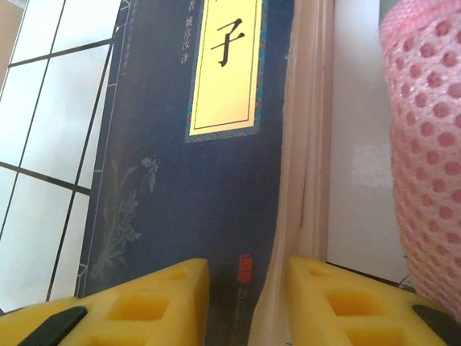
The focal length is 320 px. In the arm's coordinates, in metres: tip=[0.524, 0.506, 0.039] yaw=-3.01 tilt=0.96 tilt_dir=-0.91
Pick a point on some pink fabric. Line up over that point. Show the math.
Pink fabric: pixel (439, 34)
Where the gripper would land: (247, 273)
Error right in the picture ~ 0.059 m
Error up in the picture ~ 0.039 m
Picture right, in the arm's axes = (cos(yaw), sin(yaw)) = (cos(-3.01), sin(-3.01)) = (-0.991, -0.131)
Picture up, in the arm's axes = (-sin(yaw), cos(yaw)) = (0.131, -0.991)
Move = error right * picture right + error up * picture up = 0.059 * (-0.991, -0.131) + 0.039 * (0.131, -0.991) = (-0.053, -0.046) m
Target = tip + move = (0.524, 0.506) + (-0.053, -0.046) = (0.471, 0.460) m
Distance to move = sqrt((-0.053)**2 + (-0.046)**2) = 0.070 m
Lined up already (within 0.02 m)? 0.070 >= 0.02, so no
